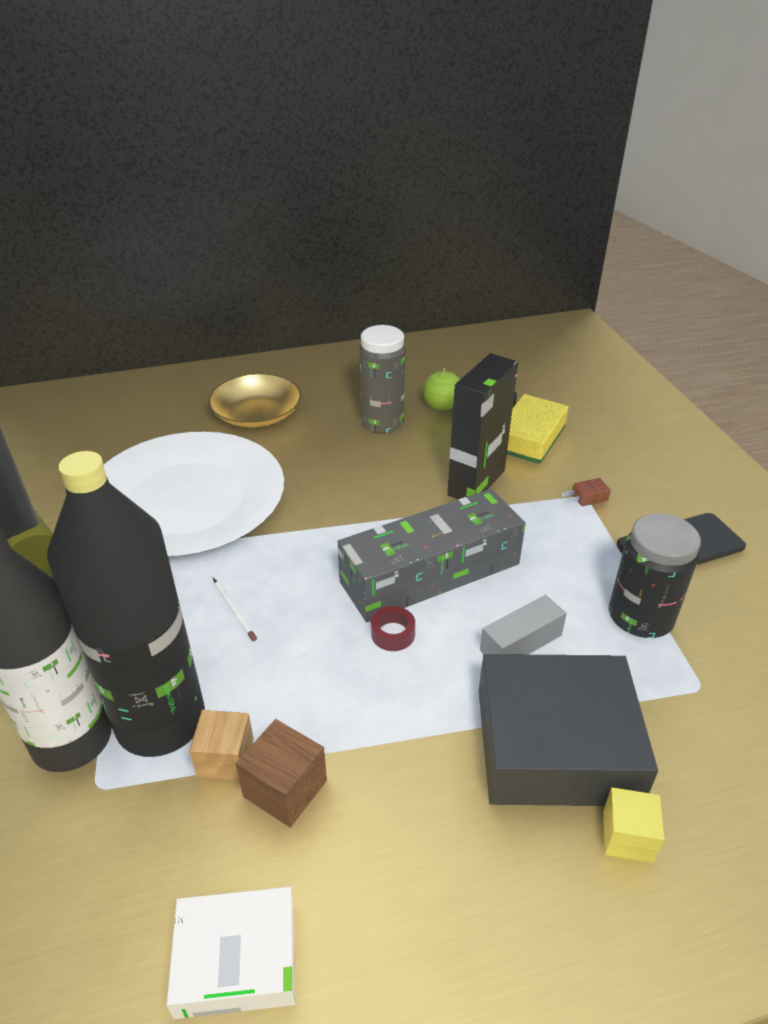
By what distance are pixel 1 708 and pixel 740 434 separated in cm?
256.4

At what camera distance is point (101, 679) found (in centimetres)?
66.7

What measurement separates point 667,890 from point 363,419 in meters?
0.72

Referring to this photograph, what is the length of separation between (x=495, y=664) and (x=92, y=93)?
0.90 meters

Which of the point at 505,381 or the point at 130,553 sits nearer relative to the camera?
the point at 130,553

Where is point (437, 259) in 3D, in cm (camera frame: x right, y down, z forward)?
(9.0, -42.5, 131.2)

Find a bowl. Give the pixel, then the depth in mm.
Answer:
(255, 399), 1208 mm

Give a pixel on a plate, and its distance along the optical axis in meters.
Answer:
(199,486), 1.042 meters

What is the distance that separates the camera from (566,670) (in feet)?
2.42

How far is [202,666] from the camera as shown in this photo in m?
0.82

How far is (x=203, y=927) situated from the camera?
589 millimetres

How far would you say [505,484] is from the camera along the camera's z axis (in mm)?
1051

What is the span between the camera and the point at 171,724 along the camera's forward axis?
714 millimetres

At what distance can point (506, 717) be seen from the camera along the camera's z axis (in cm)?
69.7

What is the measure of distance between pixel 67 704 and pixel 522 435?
0.67m

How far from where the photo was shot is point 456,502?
0.92m

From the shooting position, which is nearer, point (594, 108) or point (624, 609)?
point (624, 609)

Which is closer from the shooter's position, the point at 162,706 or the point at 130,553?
the point at 130,553

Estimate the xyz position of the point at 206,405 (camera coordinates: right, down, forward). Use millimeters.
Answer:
(-274, -164, 1203)
